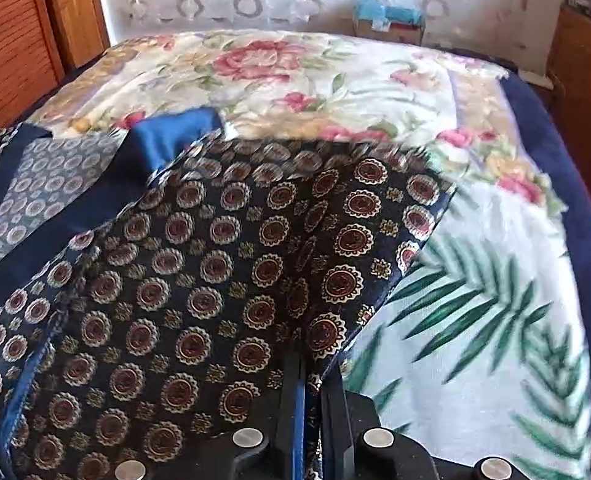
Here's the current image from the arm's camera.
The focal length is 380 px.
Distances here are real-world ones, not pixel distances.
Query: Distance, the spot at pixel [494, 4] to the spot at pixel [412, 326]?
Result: about 191.0 centimeters
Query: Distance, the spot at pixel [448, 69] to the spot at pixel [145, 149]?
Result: about 107.4 centimeters
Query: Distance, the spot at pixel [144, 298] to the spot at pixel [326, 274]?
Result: about 8.7 centimeters
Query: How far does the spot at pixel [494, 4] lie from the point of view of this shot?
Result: about 137.3 centimeters
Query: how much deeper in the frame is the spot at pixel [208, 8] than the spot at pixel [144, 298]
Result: about 155.7 centimeters
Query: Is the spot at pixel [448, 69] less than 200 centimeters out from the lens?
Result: yes
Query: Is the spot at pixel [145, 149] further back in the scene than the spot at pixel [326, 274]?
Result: yes
